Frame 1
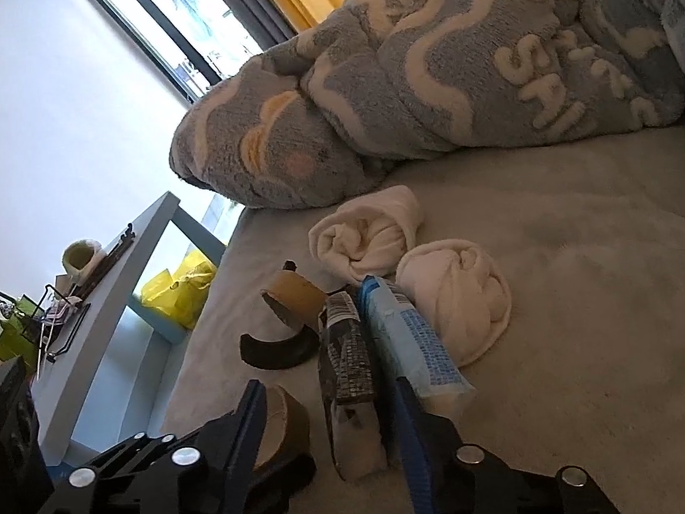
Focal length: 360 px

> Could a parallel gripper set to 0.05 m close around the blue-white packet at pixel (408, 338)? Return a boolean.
True
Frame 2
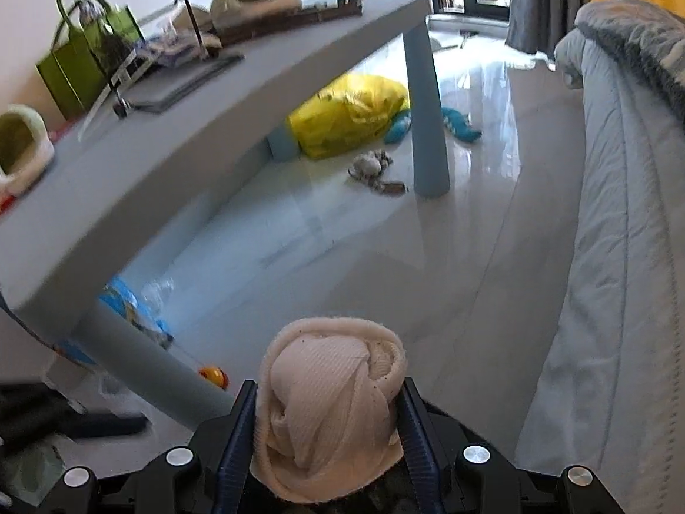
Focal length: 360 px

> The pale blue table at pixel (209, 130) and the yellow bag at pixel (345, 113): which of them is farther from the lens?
The yellow bag
